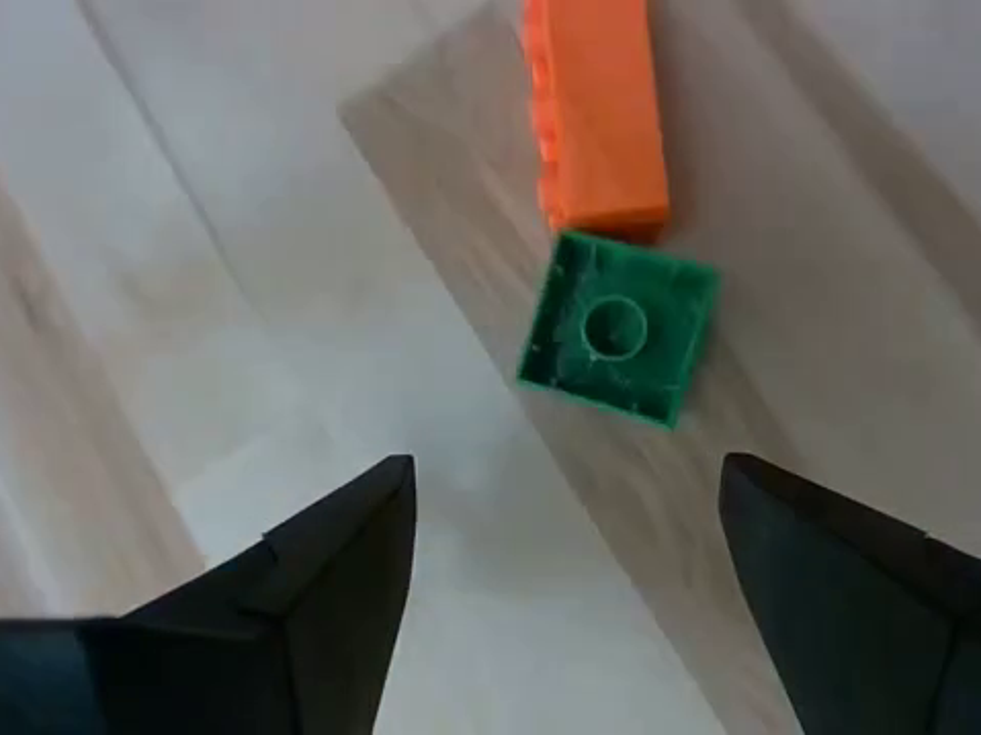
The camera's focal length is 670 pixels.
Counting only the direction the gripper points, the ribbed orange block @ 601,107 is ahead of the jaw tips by 1.4in.
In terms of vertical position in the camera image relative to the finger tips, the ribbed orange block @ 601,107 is further up.
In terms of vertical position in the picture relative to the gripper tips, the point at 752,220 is further up.
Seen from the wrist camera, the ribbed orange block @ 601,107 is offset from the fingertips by 0.3in right.
